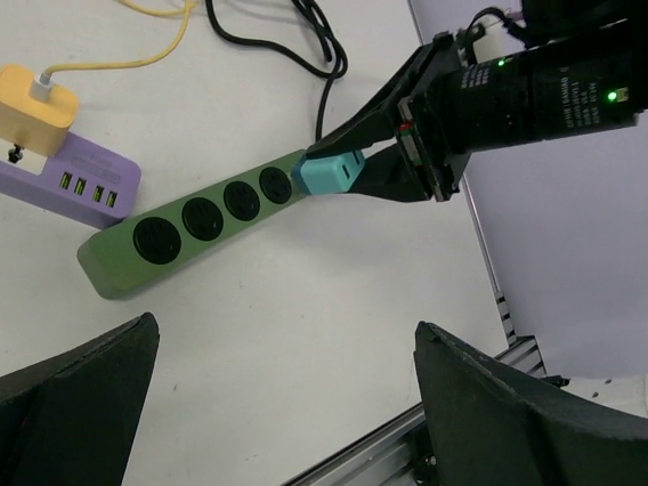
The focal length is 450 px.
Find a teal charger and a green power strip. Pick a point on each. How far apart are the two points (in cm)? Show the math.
Teal charger: at (333, 173), depth ≈ 32.6 cm
Green power strip: at (134, 253), depth ≈ 32.2 cm
Difference across the image ≈ 15.6 cm
Depth difference = 32.6 − 32.2 = 0.4 cm
Straight-line distance = √(difference across the image² + depth difference²) = √(15.6² + 0.4²) = 15.6 cm
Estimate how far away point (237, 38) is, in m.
0.464
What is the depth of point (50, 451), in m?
0.087
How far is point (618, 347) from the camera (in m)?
0.671
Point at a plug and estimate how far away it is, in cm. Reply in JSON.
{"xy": [22, 119], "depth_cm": 26.1}
